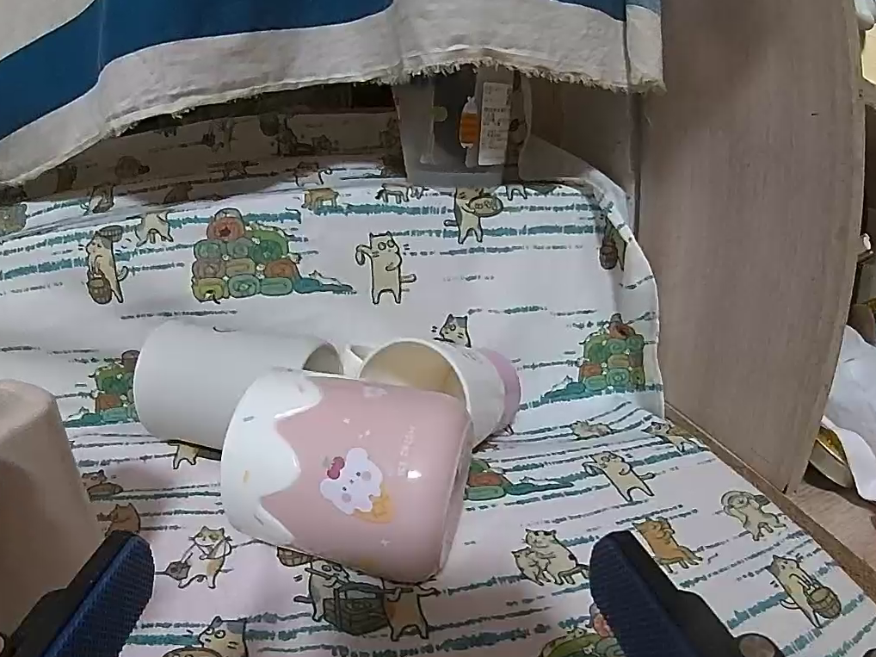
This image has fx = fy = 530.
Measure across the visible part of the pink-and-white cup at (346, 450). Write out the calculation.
Actual size ≈ 7.6 cm
Endpoints: (327, 559), (360, 380)
Apparent size = √((360 − 327)² + (559 − 380)²) = 182 px
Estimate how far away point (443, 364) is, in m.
0.287
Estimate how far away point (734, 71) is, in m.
0.235
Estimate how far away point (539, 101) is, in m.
0.435
